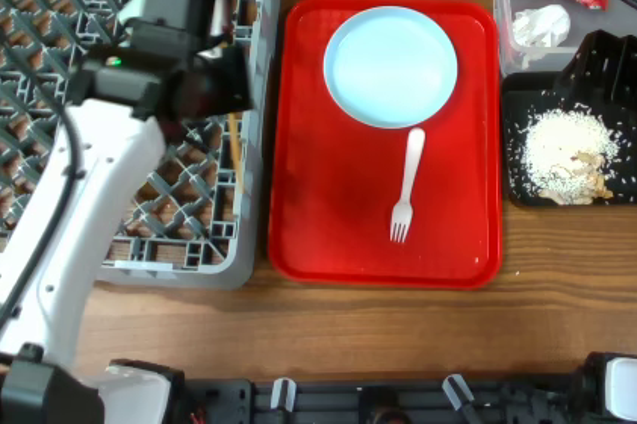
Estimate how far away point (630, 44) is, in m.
0.621
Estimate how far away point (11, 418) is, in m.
0.430
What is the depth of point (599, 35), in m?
0.636
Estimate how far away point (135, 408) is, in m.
0.607
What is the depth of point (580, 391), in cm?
71.1
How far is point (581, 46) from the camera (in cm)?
65.1
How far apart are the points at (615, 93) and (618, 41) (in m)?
0.051
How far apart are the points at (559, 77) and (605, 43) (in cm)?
7.2
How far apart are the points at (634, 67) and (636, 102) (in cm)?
3.1
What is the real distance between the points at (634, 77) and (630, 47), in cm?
2.8
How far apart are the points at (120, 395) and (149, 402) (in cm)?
8.1
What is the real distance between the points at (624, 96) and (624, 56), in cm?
3.5
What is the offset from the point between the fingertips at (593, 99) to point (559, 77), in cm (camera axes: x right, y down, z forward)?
-4.4, -2.0, -2.3
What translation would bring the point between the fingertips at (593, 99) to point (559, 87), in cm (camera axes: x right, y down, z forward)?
-4.6, -1.0, -3.2
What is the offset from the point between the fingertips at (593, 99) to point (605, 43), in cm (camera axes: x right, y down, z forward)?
-1.9, -4.5, -8.6
